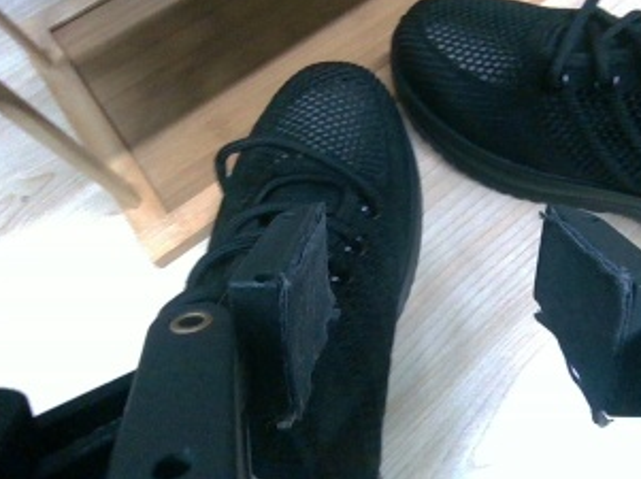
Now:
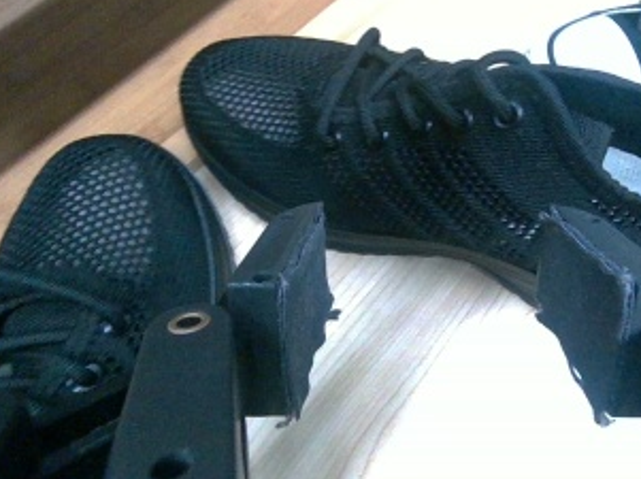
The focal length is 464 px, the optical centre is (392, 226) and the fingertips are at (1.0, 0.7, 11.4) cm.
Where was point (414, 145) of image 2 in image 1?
out of view
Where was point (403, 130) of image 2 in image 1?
[637, 75]
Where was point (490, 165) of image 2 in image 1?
out of view
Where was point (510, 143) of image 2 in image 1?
out of view
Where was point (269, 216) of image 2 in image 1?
[453, 153]
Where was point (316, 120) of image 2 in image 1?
[547, 63]
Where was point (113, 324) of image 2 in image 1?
[369, 205]
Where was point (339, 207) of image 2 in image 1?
[543, 148]
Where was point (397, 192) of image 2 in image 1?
[612, 135]
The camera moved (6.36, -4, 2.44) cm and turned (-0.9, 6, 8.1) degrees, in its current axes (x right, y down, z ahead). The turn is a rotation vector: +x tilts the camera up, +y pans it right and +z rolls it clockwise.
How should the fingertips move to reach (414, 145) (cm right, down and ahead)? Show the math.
Match in image 1: out of view, so can't triangulate
Depth: about 16.5 cm
Right of the camera = (x - centre x) * depth / focal length = (414 - 392) * 16.5 / 464 = 0.8 cm
Down from the camera = (y - centre y) * depth / focal length = (145 - 226) * 16.5 / 464 = -2.9 cm
Offset = (right, down, depth) - fingertips = (0.8, -2.9, 16.5) - (1.0, 0.7, 11.4) = (-0.2, -3.6, 5.1) cm
Would the fingertips close on that exact spot? no
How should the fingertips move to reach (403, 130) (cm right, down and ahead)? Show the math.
Match in image 1: (637, 75)
Lens distortion: small
Without the rotation = (637, 75) rotated by (0.9, -6, -8.1) degrees = (556, 46)
Disparity in x = 556 - 403 = 153 px
Pixels from centre = 556 - 392 = 164 px
Depth = (focal length * move right - pixels from centre * move ahead) / disparity = (464 * 6.36 - 164 * 2.44) / 153 = (2951.04 - 400.16) / 153 = 2550.88 / 153 = 16.7 cm
Right of the camera = (x - centre x) * depth / focal length = (403 - 392) * 16.7 / 464 = 0.4 cm
Down from the camera = (y - centre y) * depth / focal length = (130 - 226) * 16.7 / 464 = -3.5 cm
Offset = (right, down, depth) - fingertips = (0.4, -3.5, 16.7) - (1.0, 0.7, 11.4) = (-0.6, -4.2, 5.3) cm
Would the fingertips close on that exact spot? no
